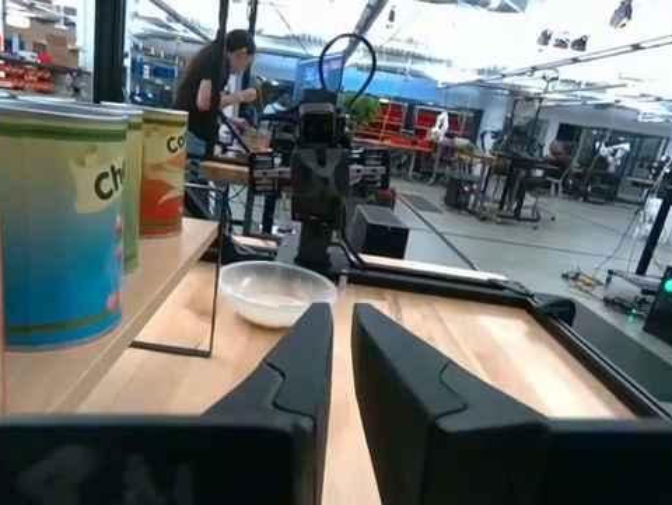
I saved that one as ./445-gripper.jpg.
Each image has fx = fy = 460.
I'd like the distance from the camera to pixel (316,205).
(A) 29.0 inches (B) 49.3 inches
A

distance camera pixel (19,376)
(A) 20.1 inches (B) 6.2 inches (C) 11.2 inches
B

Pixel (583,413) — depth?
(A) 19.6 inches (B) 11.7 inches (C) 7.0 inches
A

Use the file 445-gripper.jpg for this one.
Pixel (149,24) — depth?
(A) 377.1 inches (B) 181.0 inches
B

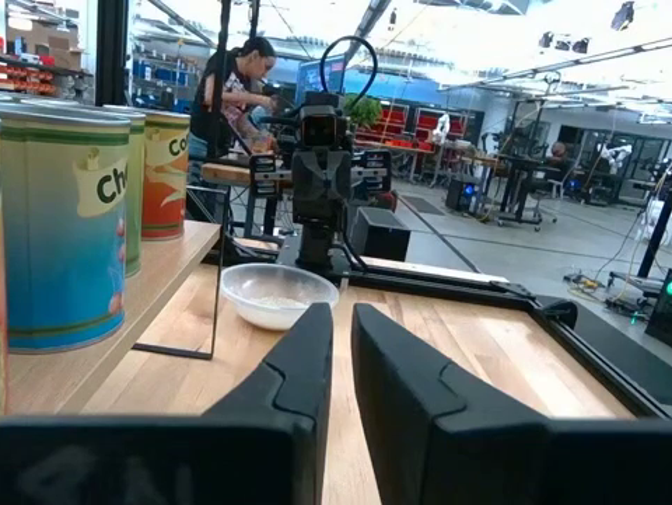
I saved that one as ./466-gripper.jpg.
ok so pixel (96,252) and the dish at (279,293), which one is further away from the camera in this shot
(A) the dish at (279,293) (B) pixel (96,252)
A

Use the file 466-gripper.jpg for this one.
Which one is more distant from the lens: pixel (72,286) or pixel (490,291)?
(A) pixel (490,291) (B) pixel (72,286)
A

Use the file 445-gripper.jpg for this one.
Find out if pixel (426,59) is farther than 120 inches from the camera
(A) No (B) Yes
B

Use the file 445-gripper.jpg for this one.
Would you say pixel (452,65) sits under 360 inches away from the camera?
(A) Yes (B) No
A

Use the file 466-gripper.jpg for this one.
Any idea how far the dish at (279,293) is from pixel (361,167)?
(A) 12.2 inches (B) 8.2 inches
B

